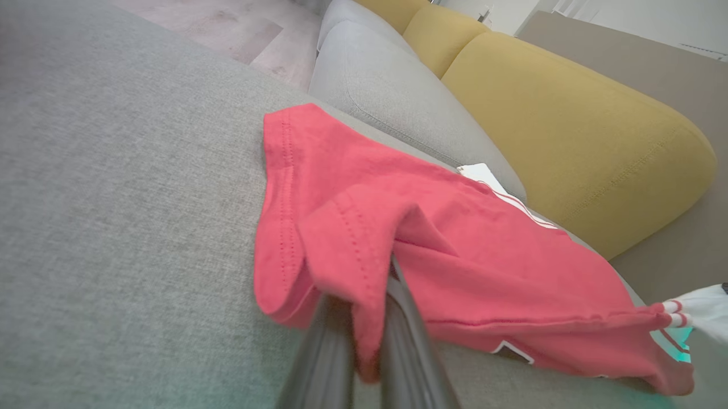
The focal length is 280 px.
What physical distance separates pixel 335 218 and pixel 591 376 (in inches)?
9.52

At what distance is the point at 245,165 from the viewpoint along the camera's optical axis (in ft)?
0.55

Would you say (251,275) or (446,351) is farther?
(446,351)

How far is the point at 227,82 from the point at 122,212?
16.2 centimetres

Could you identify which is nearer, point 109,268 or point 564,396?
point 109,268

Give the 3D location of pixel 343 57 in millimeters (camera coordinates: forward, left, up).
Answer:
(739, 57, 431)

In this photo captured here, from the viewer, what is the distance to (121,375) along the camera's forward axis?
8.2cm

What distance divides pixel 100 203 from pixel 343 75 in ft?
1.95

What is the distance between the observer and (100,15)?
0.21m

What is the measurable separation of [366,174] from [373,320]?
0.17m

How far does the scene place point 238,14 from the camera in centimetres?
160.4

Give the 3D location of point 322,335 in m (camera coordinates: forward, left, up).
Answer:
(0.064, 0.010, -0.027)

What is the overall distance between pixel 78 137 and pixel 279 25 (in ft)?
7.33

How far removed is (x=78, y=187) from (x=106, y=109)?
0.197 feet

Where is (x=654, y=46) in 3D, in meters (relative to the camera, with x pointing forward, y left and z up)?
(0.889, -0.997, 0.591)

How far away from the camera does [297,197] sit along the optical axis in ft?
0.50

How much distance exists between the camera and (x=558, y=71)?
33.05 inches

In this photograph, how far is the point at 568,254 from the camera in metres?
0.33

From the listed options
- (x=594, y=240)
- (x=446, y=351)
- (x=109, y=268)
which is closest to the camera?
(x=109, y=268)

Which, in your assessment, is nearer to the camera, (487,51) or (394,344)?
(394,344)

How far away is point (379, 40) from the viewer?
1.07m

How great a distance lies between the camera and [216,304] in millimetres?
109

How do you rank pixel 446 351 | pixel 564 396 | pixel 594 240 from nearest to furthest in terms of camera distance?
pixel 446 351
pixel 564 396
pixel 594 240
